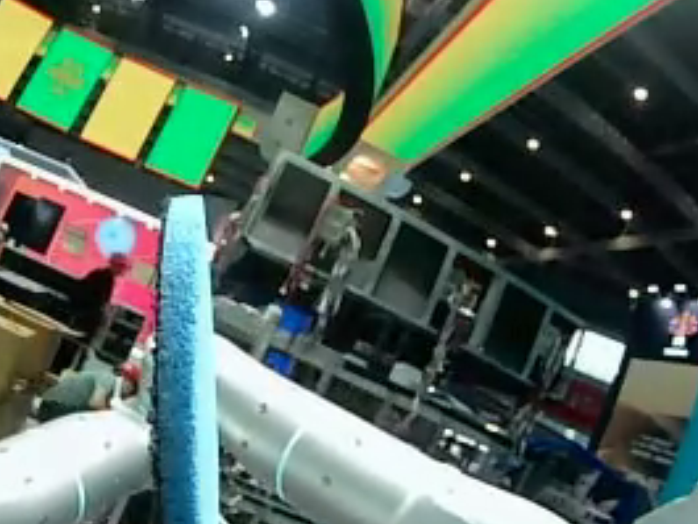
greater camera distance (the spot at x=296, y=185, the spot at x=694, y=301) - the spot at x=694, y=301
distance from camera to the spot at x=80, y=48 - 6.3 m
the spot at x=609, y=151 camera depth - 6.1 m
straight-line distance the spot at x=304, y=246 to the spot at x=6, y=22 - 6.2 m
